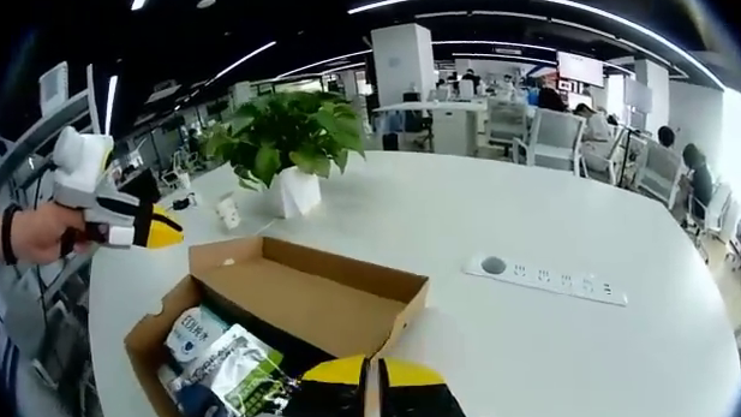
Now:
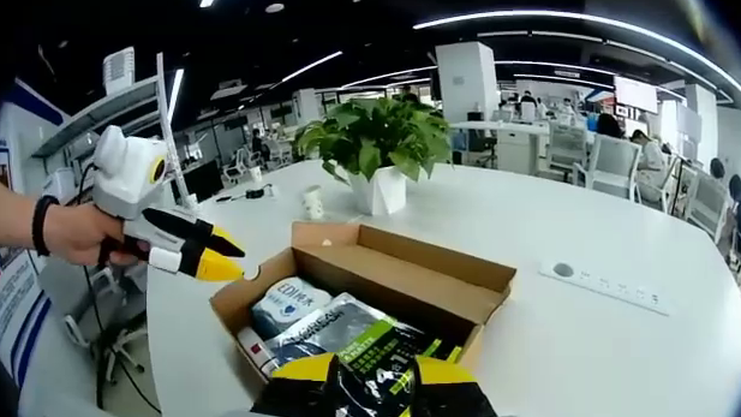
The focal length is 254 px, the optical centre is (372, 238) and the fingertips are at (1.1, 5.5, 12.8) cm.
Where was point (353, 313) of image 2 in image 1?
[243, 348]
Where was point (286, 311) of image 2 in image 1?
[186, 348]
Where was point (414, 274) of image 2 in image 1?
[318, 291]
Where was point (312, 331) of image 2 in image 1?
[206, 371]
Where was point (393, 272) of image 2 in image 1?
[294, 291]
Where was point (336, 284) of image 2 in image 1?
[235, 311]
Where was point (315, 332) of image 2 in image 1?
[208, 372]
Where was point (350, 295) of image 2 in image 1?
[241, 326]
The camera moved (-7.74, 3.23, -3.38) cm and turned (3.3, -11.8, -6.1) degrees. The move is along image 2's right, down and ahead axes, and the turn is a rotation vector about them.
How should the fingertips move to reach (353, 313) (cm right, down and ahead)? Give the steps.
Match in image 1: (243, 348)
Lens distortion: too large to triangulate
Estimated depth ~ 27.0 cm
Right of the camera ~ -2.0 cm
Down from the camera ~ 8.2 cm
From the fingertips = (right, down, depth) - fingertips = (-2.0, 8.2, 27.0) - (1.1, 5.5, 12.8) = (-3.1, 2.7, 14.2) cm
Is that point where the fingertips would close? no
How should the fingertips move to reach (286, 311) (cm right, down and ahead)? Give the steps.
Match in image 1: (186, 348)
Lens distortion: too large to triangulate
Estimated depth ~ 28.2 cm
Right of the camera ~ -10.2 cm
Down from the camera ~ 8.7 cm
From the fingertips = (right, down, depth) - fingertips = (-10.2, 8.7, 28.2) - (1.1, 5.5, 12.8) = (-11.3, 3.2, 15.4) cm
Is that point where the fingertips would close? no
